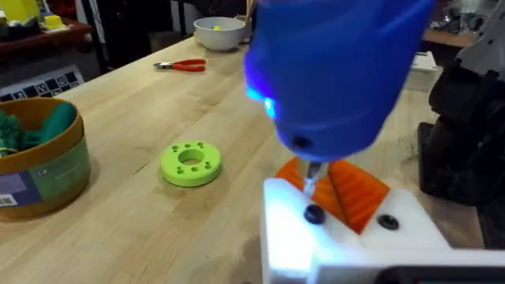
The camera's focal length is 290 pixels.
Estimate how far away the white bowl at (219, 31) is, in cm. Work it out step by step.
Physical size ≈ 14.7 cm
Edges: (194, 33), (245, 33)
Apparent size = 245 − 194 = 51 px
Depth = focal length × physical size / apparent size = 290 × 14.7 / 51 = 83.6 cm
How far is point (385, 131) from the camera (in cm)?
53.6
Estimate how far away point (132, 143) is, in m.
0.48
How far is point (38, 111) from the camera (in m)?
0.39
